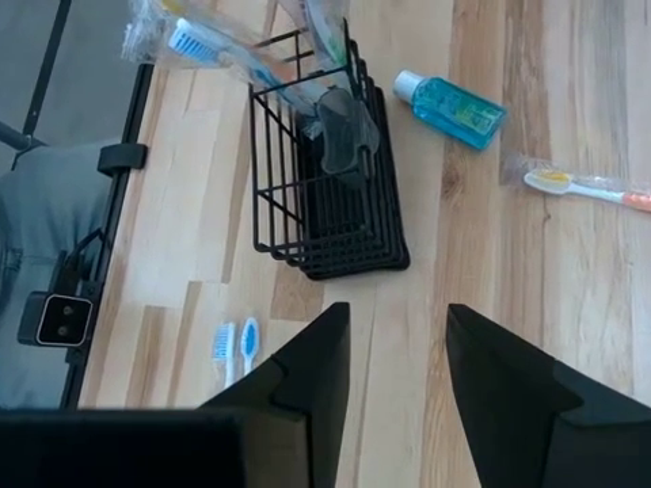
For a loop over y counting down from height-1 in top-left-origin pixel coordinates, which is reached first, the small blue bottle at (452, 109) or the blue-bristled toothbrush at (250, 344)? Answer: the blue-bristled toothbrush
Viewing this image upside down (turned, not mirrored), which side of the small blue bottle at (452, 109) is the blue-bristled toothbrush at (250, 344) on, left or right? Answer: right
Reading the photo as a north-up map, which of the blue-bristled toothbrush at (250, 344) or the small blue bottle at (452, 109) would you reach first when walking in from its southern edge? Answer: the blue-bristled toothbrush
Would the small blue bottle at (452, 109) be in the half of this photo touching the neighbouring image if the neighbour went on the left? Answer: no
